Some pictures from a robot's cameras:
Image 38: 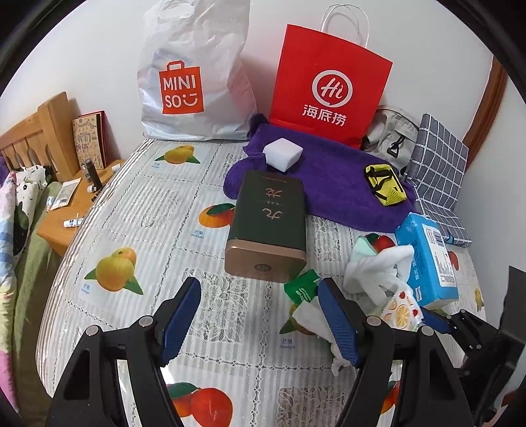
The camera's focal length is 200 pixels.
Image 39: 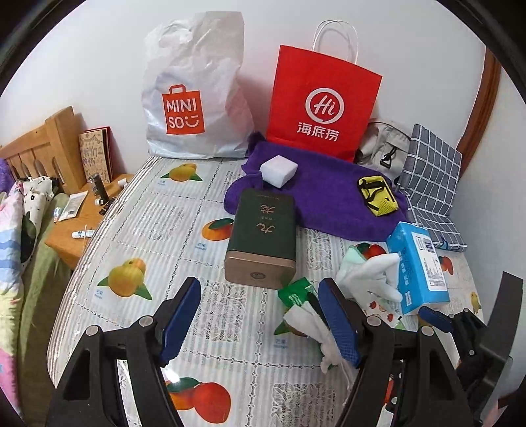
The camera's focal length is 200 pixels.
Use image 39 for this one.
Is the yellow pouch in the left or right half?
Right.
